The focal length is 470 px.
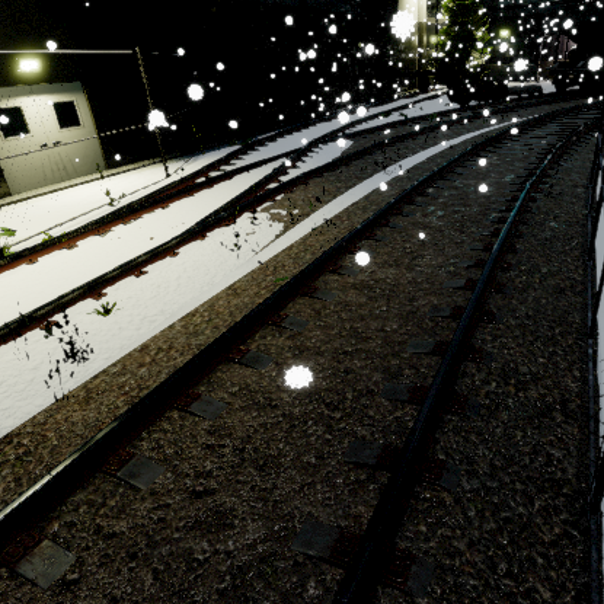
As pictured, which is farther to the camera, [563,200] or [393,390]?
[563,200]

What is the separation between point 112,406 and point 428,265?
4.04 metres

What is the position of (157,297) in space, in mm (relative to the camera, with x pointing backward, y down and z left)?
(-6094, -60, 1776)

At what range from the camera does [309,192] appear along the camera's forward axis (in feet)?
33.2

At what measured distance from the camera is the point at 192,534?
2910 mm

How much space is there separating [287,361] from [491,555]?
241 centimetres

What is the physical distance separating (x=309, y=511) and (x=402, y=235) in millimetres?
5111

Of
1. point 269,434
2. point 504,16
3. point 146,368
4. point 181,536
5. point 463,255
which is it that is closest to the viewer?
point 181,536

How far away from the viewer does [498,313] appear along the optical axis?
4.68 metres

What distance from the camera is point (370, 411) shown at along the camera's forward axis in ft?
12.0

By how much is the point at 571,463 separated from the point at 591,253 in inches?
147

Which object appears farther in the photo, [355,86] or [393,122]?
[355,86]

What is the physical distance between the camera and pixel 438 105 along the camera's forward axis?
2622 cm

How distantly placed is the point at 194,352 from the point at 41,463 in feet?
5.08

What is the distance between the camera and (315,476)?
317cm

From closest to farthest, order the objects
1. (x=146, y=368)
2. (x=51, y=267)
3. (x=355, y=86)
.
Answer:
(x=146, y=368)
(x=51, y=267)
(x=355, y=86)

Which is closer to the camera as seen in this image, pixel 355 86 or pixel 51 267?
pixel 51 267

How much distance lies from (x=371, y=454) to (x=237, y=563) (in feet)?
3.54

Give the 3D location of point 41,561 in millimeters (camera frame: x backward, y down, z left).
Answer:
(-2868, 1495, 1483)

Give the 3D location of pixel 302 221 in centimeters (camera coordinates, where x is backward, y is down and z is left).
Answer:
(-877, -151, -4)

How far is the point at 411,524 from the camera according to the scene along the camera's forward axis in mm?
2718

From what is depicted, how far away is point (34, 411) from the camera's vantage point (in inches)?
171

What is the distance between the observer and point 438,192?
916cm
